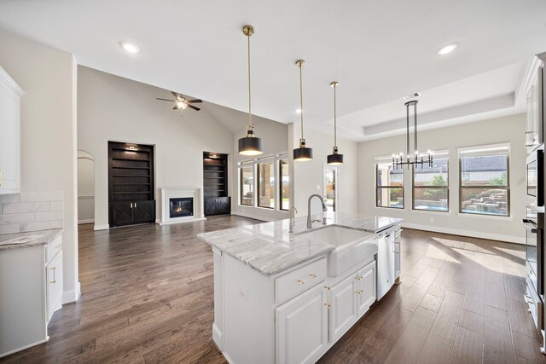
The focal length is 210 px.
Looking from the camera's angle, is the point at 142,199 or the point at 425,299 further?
the point at 142,199

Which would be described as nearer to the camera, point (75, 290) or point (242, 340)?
point (242, 340)

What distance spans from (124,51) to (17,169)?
1608 millimetres

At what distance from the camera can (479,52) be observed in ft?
7.70

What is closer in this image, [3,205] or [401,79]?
[3,205]

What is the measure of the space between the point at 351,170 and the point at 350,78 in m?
4.61

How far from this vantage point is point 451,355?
1.64 meters

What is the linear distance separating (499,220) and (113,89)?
433 inches

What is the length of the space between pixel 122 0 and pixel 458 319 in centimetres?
423

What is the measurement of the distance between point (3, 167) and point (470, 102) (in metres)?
7.33

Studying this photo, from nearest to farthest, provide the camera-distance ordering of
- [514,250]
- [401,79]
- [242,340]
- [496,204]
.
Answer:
[242,340], [401,79], [514,250], [496,204]

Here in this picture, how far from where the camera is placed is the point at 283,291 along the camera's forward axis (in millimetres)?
1248

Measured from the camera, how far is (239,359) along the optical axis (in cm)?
146

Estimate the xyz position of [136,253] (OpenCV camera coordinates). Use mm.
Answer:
(-2660, 1401, 4016)

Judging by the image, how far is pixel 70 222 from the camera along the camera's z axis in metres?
2.32

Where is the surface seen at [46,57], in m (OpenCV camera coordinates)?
(-2.45, -1.35, 2.22)

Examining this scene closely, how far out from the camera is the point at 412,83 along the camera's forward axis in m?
3.10

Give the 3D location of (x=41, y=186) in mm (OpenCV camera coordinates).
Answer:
(-2451, 45, 2174)

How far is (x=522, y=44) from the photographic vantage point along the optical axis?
2.21 m

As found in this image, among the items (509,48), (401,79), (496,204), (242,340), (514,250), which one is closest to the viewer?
(242,340)

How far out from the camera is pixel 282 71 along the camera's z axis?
2.76m

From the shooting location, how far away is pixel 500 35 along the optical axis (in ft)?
6.77

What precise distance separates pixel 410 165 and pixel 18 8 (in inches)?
301
